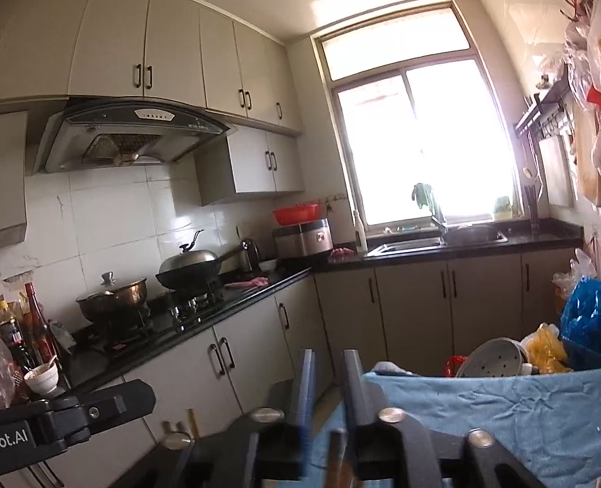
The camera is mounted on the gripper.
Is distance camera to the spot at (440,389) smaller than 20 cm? Nope
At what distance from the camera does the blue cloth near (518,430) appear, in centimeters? Around 24.4 cm
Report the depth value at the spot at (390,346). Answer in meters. Around 1.448 m
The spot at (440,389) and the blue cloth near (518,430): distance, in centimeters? Around 16.3 cm
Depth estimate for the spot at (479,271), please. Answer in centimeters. Around 115.3 cm
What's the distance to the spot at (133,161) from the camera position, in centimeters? Around 116.0 cm
